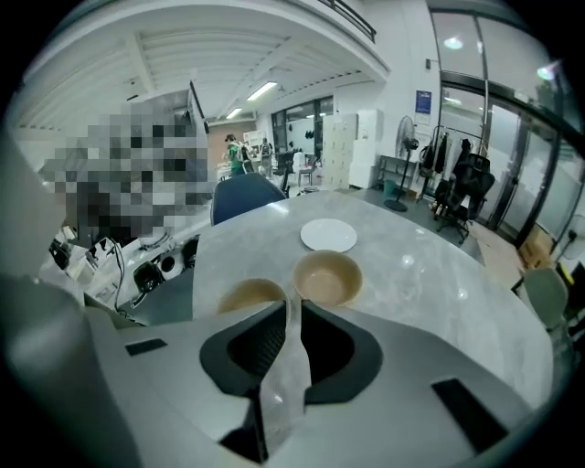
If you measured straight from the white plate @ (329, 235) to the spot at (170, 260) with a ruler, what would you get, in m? Roughly 1.716 metres.
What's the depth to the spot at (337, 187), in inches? Somewhere near 132.6 inches.
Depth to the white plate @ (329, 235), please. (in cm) Roughly 37.3 centimetres from the viewpoint.
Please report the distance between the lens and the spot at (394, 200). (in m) I'd say 2.108 metres.
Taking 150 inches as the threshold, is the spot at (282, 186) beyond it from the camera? no
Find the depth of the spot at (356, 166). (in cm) I'd say 268.8 centimetres.
